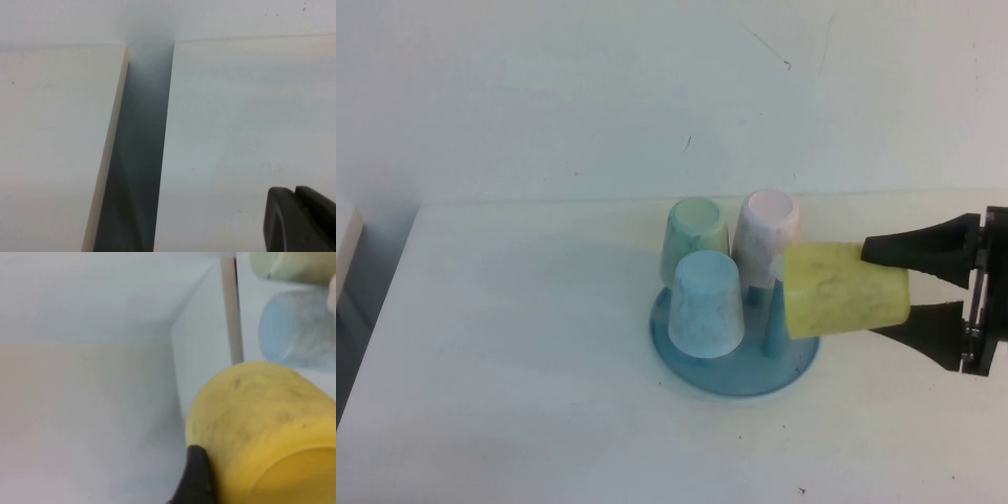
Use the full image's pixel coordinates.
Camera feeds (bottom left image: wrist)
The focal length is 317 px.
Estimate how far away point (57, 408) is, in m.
1.12
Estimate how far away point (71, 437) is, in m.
1.12
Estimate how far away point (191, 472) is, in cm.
9.5
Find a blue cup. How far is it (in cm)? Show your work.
Position in the image: (297, 327)
Edges: (297, 291), (297, 367)
Size in pixels = 367 - 291 = 76 px
Actual size ≈ 5.7 cm
Distance from the camera = focal length × actual size / size in pixels = 317 × 5.7 / 76 = 23.8 cm
